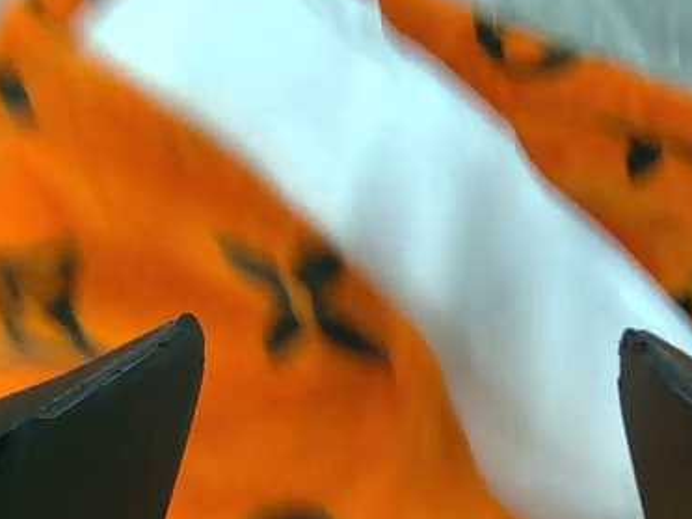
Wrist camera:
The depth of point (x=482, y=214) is 25.5cm.
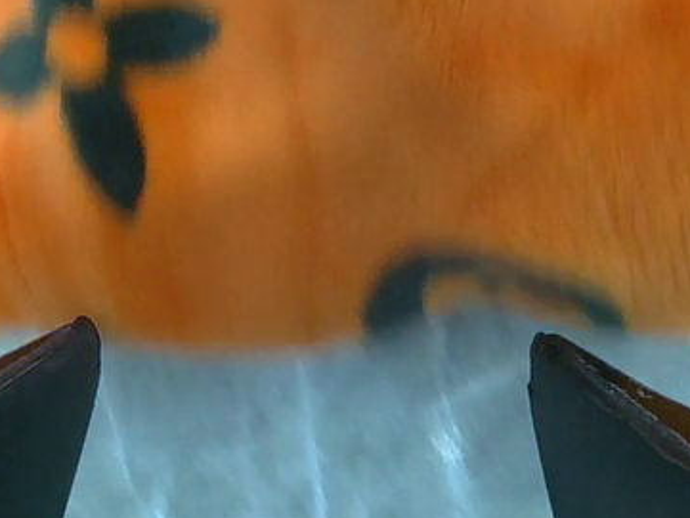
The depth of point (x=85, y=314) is 18.4cm.
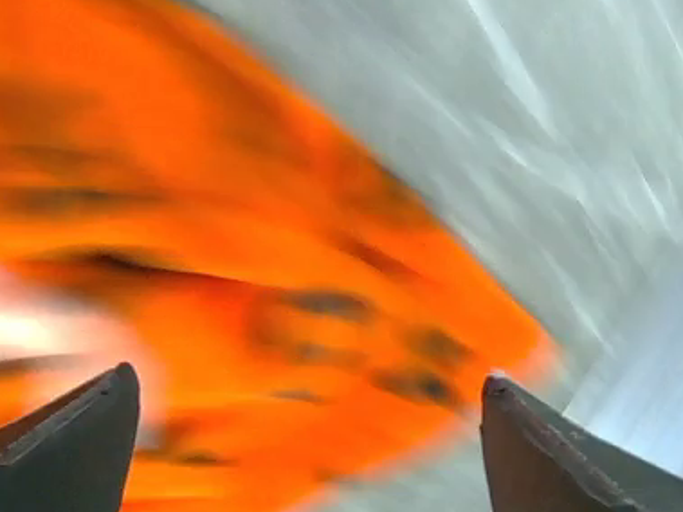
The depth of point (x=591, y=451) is 9.9cm.
